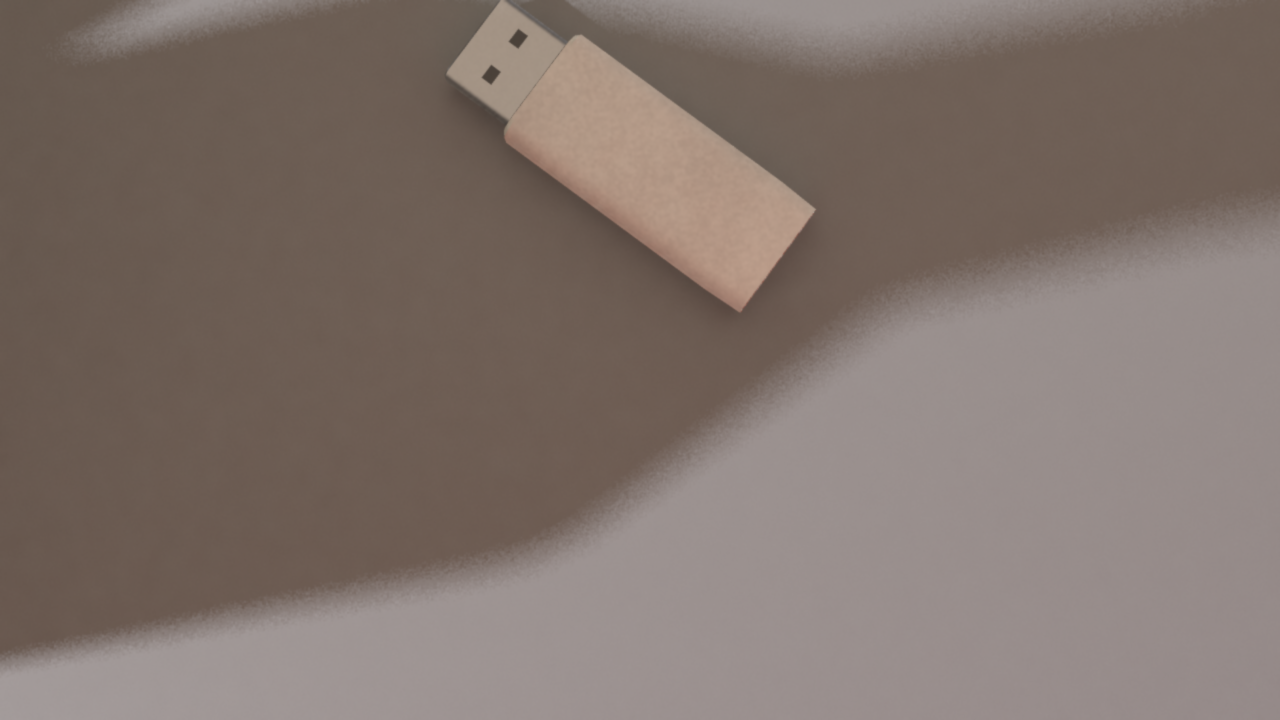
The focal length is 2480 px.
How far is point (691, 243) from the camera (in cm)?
34.2
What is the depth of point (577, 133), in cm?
34.3
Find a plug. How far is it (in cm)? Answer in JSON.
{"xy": [631, 152], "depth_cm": 34.3}
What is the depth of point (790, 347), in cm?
35.1
